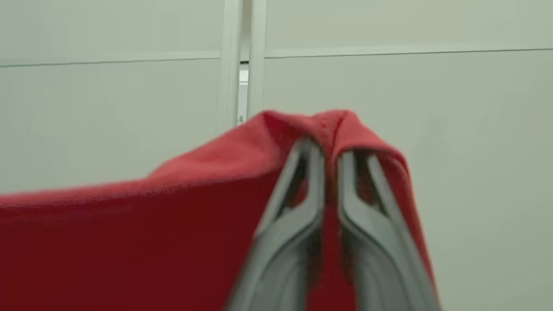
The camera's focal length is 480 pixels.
How far is the point at (69, 69) from where the picture was taken?
(a) 339.6 centimetres
(b) 97.8 centimetres
(c) 52.5 centimetres
(d) 182.3 centimetres
=> (b) 97.8 centimetres
Check whether the distance from the camera to the point at (549, 54) exceeds 65 centimetres.
(a) No
(b) Yes
=> (b) Yes
How far does the camera sit from the point at (389, 11)?
(a) 902.3 centimetres
(b) 199.9 centimetres
(c) 424.6 centimetres
(d) 94.1 centimetres
=> (d) 94.1 centimetres
The point at (154, 2) from the point at (389, 11), distance?
(a) 89.7 centimetres
(b) 27.4 centimetres
(c) 15.1 centimetres
(d) 49.6 centimetres
=> (d) 49.6 centimetres
What's the depth to the point at (154, 2)?
(a) 99.9 centimetres
(b) 20.7 centimetres
(c) 45.4 centimetres
(d) 219.8 centimetres
=> (a) 99.9 centimetres
Tell me the distance between the point at (126, 159) and the point at (69, 69).
(a) 13.4 centimetres
(b) 23.4 centimetres
=> (b) 23.4 centimetres
